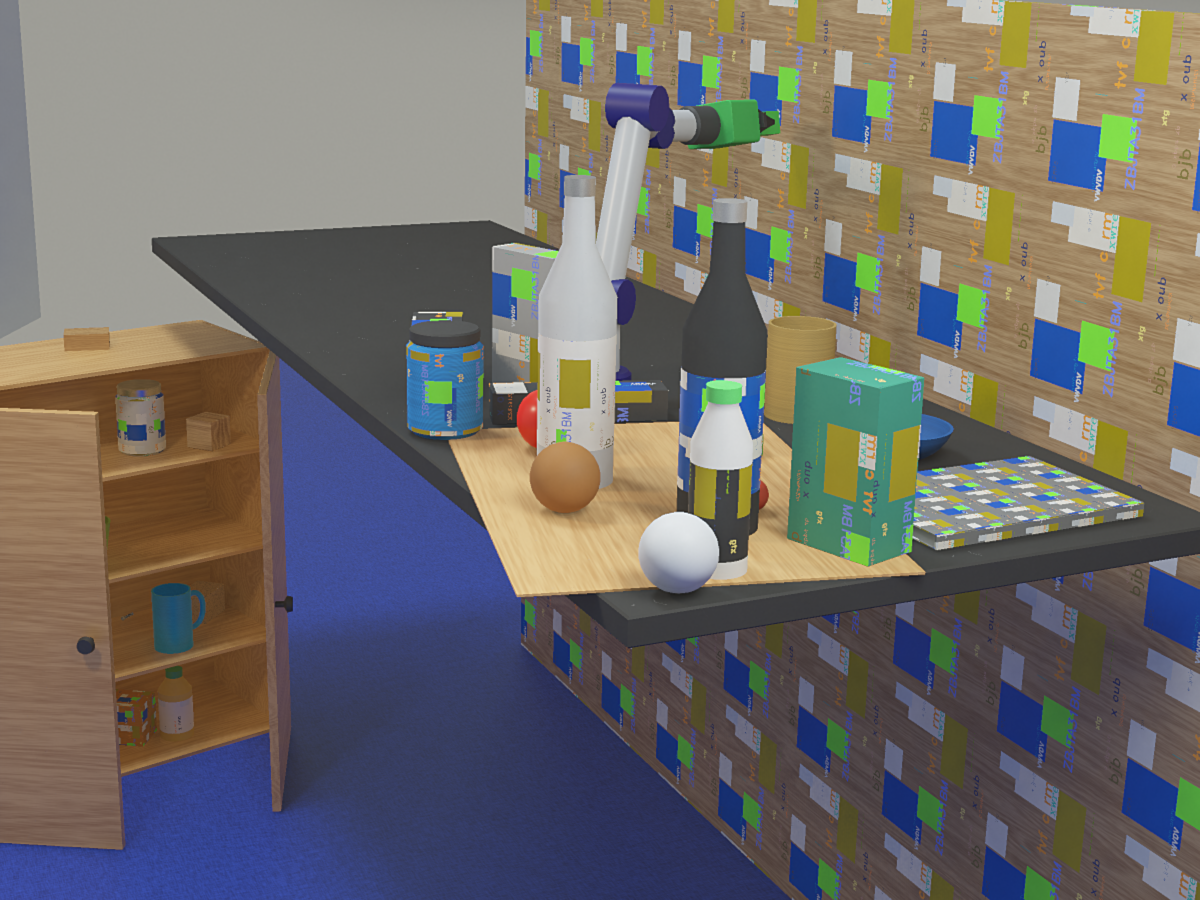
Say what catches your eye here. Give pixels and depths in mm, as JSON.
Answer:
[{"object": "mug", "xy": [790, 353], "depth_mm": 1949}, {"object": "book", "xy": [1009, 502], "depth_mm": 1657}]

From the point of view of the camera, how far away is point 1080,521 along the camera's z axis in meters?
1.635

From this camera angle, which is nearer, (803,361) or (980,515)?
(980,515)

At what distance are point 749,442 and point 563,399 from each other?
27.6 cm

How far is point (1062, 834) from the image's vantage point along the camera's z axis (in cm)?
205.7

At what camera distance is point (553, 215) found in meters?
3.228

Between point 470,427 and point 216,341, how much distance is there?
127.9cm

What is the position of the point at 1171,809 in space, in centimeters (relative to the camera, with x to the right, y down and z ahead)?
(61.6, 38.8, 188.3)

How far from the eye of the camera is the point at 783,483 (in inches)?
68.74

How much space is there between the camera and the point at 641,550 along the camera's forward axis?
1433 millimetres

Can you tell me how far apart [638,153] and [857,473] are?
2.109 ft

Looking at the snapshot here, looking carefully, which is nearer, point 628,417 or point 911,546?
point 911,546

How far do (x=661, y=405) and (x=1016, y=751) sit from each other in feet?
2.045

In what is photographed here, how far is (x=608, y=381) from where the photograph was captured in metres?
1.694

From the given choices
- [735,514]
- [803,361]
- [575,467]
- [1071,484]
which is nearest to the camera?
[735,514]

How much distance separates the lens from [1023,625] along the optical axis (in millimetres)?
2084

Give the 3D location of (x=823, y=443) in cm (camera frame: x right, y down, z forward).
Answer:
(19.6, -0.6, 153.1)

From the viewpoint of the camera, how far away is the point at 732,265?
1531 millimetres
